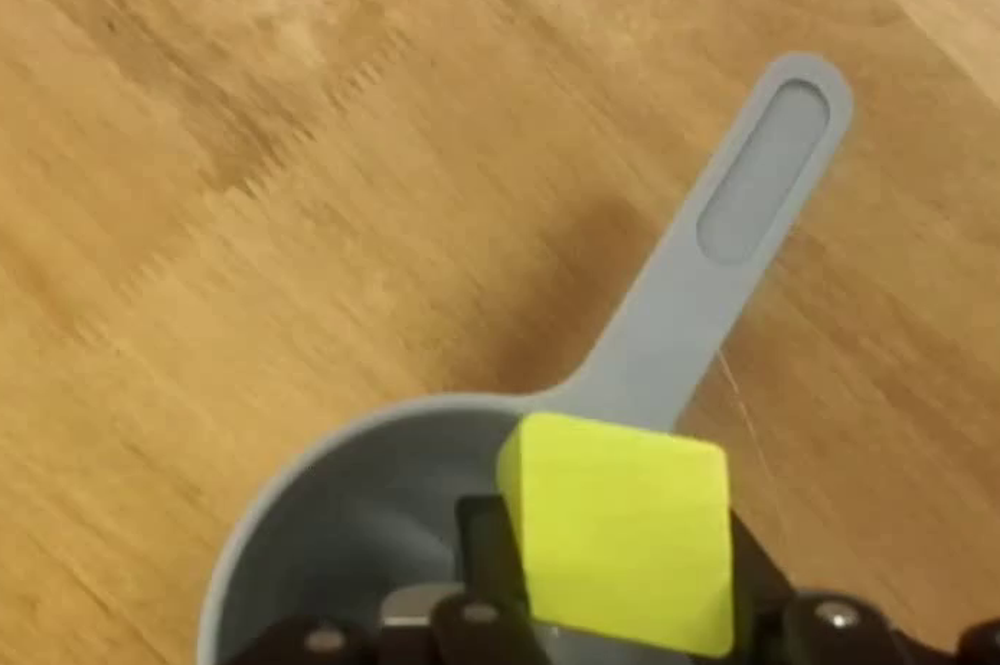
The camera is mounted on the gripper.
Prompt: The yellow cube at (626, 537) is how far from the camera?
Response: Maybe 5.8 in.

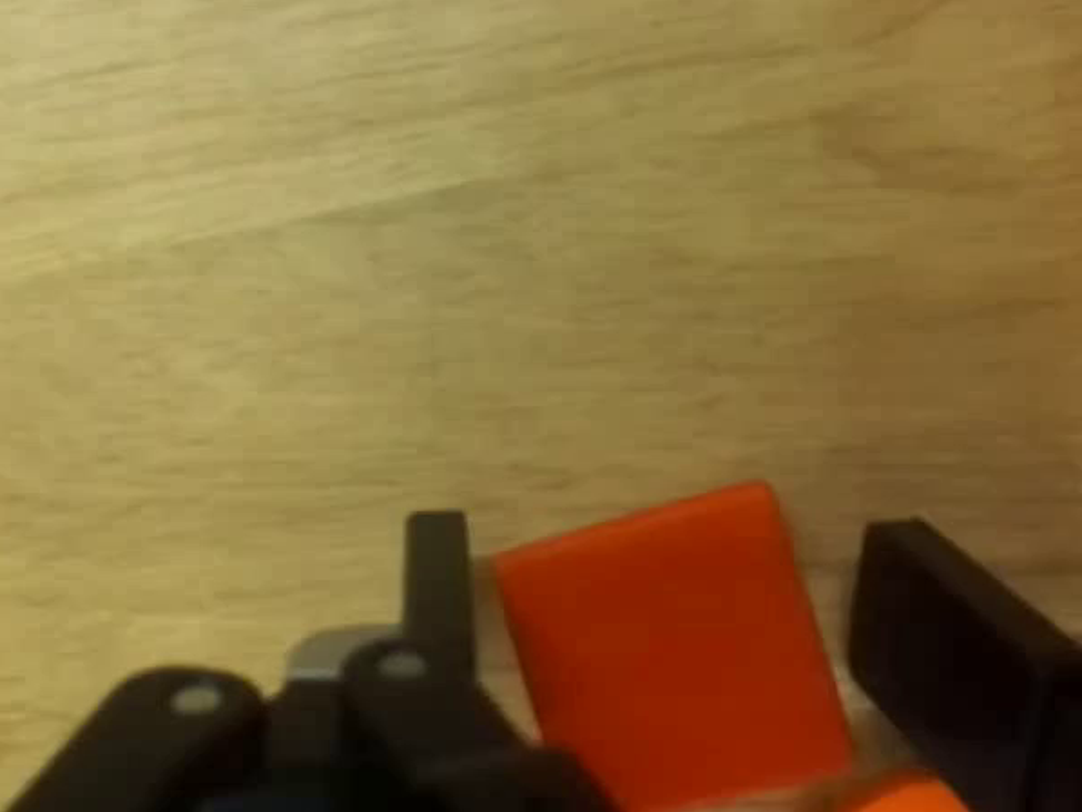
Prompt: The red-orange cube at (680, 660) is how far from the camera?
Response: Maybe 5.7 in.

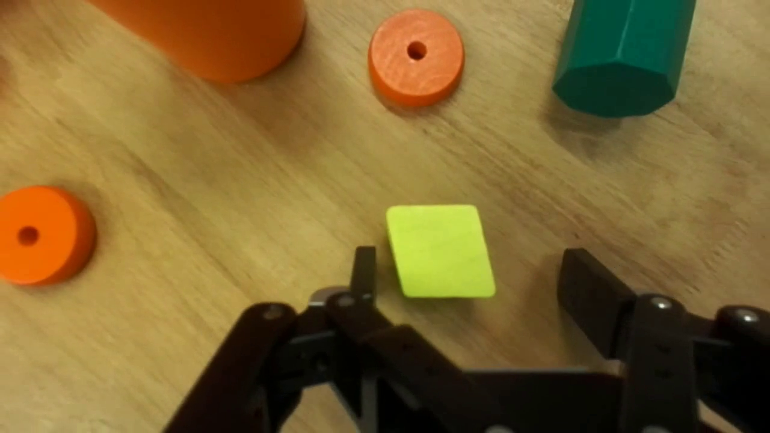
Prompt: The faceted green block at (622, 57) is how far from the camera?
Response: Maybe 5.5 in.

